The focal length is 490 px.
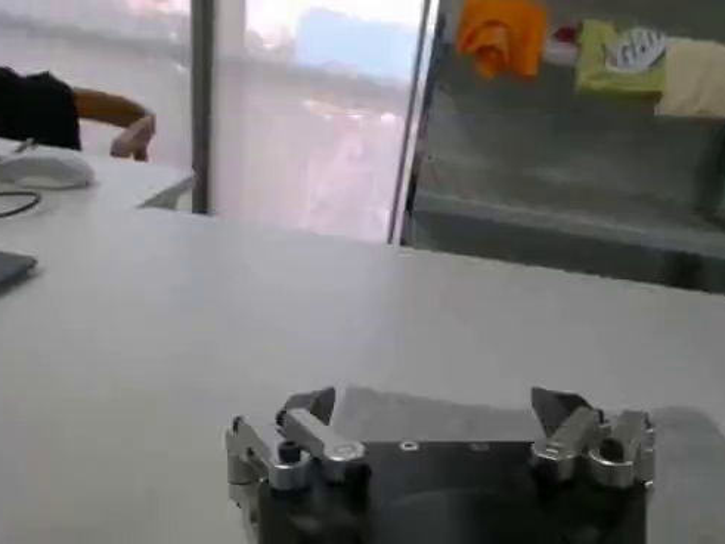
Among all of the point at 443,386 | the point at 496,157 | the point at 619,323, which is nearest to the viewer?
the point at 443,386

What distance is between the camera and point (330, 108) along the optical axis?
5.463 ft

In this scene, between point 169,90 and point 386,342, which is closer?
point 386,342

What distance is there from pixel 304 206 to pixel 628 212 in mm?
1075

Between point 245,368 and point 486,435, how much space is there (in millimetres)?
170

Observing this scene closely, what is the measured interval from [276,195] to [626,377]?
1.545m

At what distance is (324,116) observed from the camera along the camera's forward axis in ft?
5.498

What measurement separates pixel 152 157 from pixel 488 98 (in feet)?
3.900

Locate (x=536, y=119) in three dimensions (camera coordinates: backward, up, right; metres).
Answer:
(-1.406, 0.453, 0.517)

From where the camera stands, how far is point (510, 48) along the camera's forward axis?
98.8cm

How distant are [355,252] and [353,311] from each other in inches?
5.62

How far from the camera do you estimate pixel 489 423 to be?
1.052ft

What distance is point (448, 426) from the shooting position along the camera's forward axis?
0.312 meters

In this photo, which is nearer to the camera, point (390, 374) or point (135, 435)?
point (135, 435)

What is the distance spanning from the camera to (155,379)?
0.326m

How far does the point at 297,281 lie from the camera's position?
48.1 cm

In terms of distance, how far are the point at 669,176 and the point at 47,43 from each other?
205.6cm

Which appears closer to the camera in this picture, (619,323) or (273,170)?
(619,323)

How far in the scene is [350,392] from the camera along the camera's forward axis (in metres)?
0.335

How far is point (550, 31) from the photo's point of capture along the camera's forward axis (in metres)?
1.152

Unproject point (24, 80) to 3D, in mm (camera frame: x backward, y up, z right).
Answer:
(-1480, 545, -960)

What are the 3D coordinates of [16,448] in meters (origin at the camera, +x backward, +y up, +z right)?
(-0.263, -0.090, -0.176)

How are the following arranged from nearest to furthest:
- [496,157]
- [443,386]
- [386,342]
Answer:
1. [443,386]
2. [386,342]
3. [496,157]
